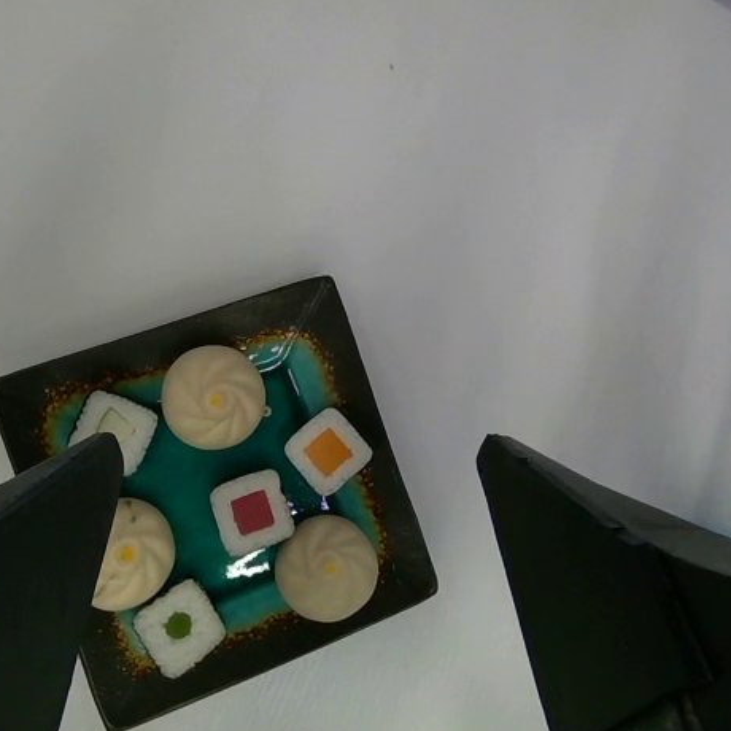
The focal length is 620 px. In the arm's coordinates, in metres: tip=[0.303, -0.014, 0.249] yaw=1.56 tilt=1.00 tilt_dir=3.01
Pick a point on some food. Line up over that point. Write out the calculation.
Food: at (212, 391)
Going straight down, the gripper lands at: (234, 452)
Error right in the picture ≈ -0.015 m
Error up in the picture ≈ 0.032 m
Picture right, in the arm's axes = (cos(yaw), sin(yaw)) = (cos(1.56), sin(1.56)) = (0.011, 1.000)
Picture up, in the arm's axes = (-sin(yaw), cos(yaw)) = (-1.000, 0.011)
Move = error right · picture right + error up · picture up = -0.015 · (0.011, 1.000) + 0.032 · (-1.000, 0.011) = (-0.032, -0.015) m
Goal = tip + move = (0.303, -0.014) + (-0.032, -0.015) = (0.271, -0.029) m
Distance to move = √((-0.032)² + (-0.015)²) = 0.035 m
Already lined up (within 0.02 m)? 0.035 ≥ 0.02, so no
